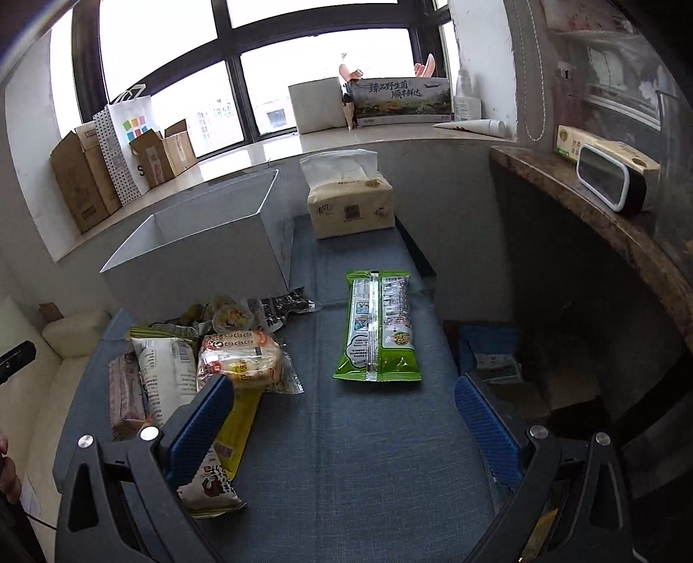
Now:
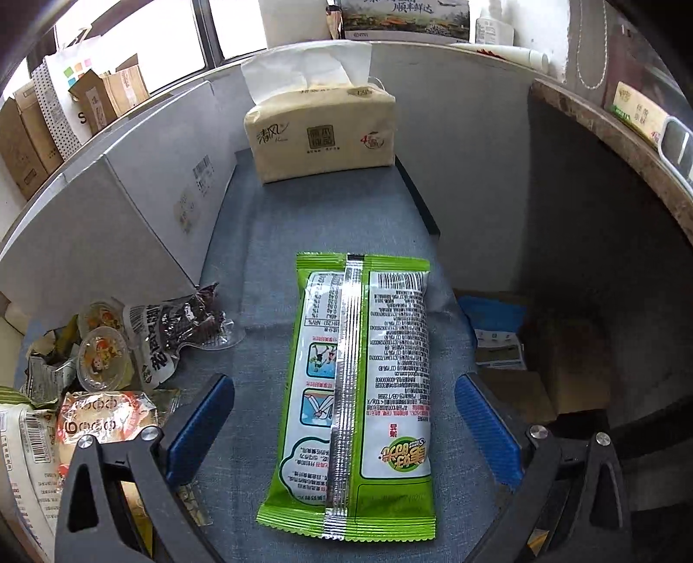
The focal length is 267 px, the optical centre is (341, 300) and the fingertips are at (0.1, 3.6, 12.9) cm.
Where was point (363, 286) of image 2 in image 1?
[379, 282]
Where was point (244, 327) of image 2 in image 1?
[321, 305]
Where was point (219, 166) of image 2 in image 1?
[289, 227]
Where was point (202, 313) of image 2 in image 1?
[298, 298]
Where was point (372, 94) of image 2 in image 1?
[379, 185]
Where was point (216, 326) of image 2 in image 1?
[306, 304]
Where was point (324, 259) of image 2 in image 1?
[359, 273]
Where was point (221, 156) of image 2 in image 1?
[289, 220]
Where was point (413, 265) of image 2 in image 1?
[402, 273]
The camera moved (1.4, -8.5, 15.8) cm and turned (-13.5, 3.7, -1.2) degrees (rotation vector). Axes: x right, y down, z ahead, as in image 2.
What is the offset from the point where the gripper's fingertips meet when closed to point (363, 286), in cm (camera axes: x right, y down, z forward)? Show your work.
Same point in image 1: (379, 282)
Lens distortion: small
Corrected for the turn = (379, 282) rotated by (13.5, -3.7, 1.2) degrees = (364, 218)
Disparity in y = 218 - 286 = -68 px
Pixels from centre = 218 - 300 = -82 px
Depth = (focal length * move down - pixels from centre * move ahead) / disparity = (267 * (-8.5) - (-82) * 15.8) / (-68) = (-2269.5 - (-1295.6)) / (-68) = -973.9 / (-68) = 14.3 cm
Right of the camera = (x - centre x) * depth / focal length = (363 - 341) * 14.3 / 267 = 1.2 cm
Down from the camera = (y - centre y) * depth / focal length = (286 - 300) * 14.3 / 267 = -0.7 cm
From the fingertips = (right, down, depth) - fingertips = (1.2, -0.7, 14.3) - (0.1, 3.6, 12.9) = (1.1, -4.3, 1.4) cm
If I closed now, would that point be between the fingertips? no
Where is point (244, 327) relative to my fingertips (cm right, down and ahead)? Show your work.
Same point in image 1: (321, 305)
Lens distortion: small
Corrected for the turn = (321, 305) rotated by (13.5, -3.7, 1.2) degrees = (303, 240)
Disparity in y = 240 - 327 = -87 px
Pixels from centre = 240 - 300 = -60 px
Depth = (focal length * move down - pixels from centre * move ahead) / disparity = (267 * (-8.5) - (-60) * 15.8) / (-87) = (-2269.5 - (-948)) / (-87) = -1321.5 / (-87) = 15.2 cm
Right of the camera: about -5.8 cm
Down from the camera: about 1.7 cm
From the fingertips = (right, down, depth) - fingertips = (-5.8, 1.7, 15.2) - (0.1, 3.6, 12.9) = (-5.9, -1.9, 2.3) cm
If I closed now, would that point be between the fingertips? no
